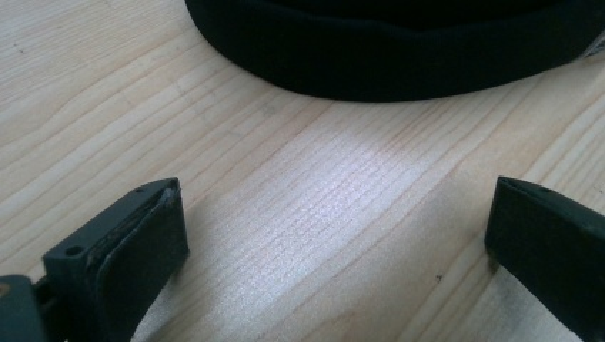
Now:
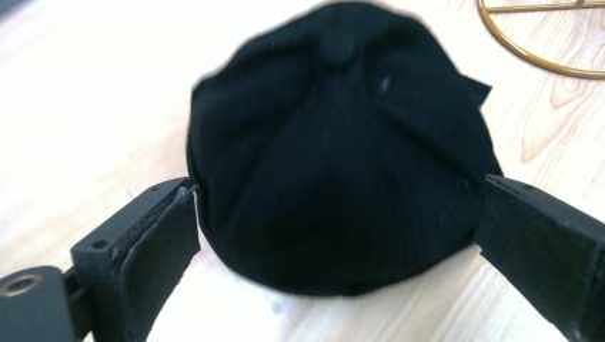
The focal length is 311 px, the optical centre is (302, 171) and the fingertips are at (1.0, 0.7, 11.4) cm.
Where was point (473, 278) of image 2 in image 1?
[594, 103]
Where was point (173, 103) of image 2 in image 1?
out of view
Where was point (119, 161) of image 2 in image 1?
out of view
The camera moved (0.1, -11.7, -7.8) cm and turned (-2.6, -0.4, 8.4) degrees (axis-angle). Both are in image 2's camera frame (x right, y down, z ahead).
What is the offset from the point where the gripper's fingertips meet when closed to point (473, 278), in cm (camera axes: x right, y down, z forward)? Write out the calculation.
Same point in image 1: (594, 103)
Lens distortion: small
Without the rotation = (594, 103) rotated by (2.6, 0.4, -8.4) degrees = (588, 44)
Parallax in y = 44 - 278 = -234 px
Pixels from centre = 44 - 171 = -127 px
Depth = (focal length × move down - pixels from centre × move ahead) / parallax = (311 × (-11.7) - (-127) × (-7.8)) / (-234) = (-3638.7 - 990.6) / (-234) = -4629.3 / (-234) = 19.8 cm
Right of the camera = (x - centre x) × depth / focal length = (473 - 302) × 19.8 / 311 = 10.9 cm
Down from the camera = (y - centre y) × depth / focal length = (278 - 171) × 19.8 / 311 = 6.8 cm
From the fingertips = (right, down, depth) - fingertips = (10.9, 6.8, 19.8) - (1.0, 0.7, 11.4) = (9.9, 6.1, 8.4) cm
Between the fingers? no
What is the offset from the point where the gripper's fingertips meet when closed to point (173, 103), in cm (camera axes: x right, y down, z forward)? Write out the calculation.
Same point in image 1: out of view, so can't triangulate
Depth by eye ≈ 27.2 cm
Right of the camera = (x - centre x) × depth / focal length = (173 - 302) × 27.2 / 311 = -11.3 cm
Down from the camera = (y - centre y) × depth / focal length = (103 - 171) × 27.2 / 311 = -5.9 cm
From the fingertips = (right, down, depth) - fingertips = (-11.3, -5.9, 27.2) - (1.0, 0.7, 11.4) = (-12.3, -6.6, 15.8) cm
Between the fingers? no
